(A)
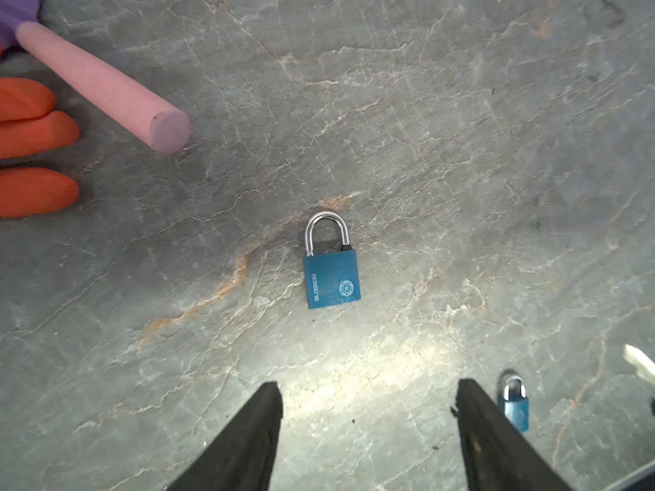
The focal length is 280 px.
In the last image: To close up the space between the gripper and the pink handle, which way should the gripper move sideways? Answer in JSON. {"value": "left"}
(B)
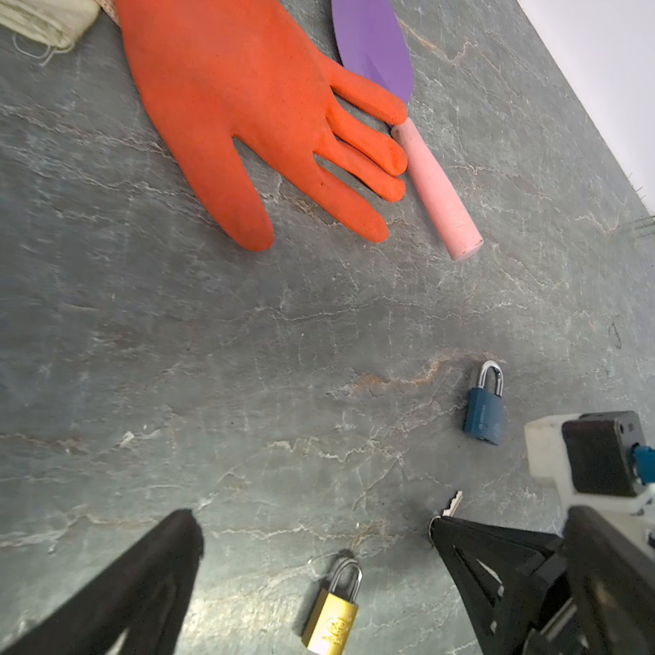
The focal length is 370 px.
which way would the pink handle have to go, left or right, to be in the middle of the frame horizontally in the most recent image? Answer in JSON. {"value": "left"}
